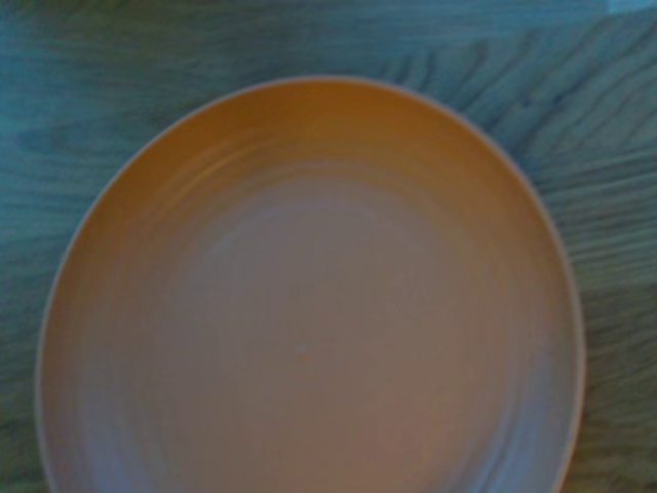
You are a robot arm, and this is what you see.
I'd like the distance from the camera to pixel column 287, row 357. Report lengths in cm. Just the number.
25.3
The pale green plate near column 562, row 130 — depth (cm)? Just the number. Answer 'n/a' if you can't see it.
n/a
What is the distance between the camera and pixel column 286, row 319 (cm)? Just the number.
25.6
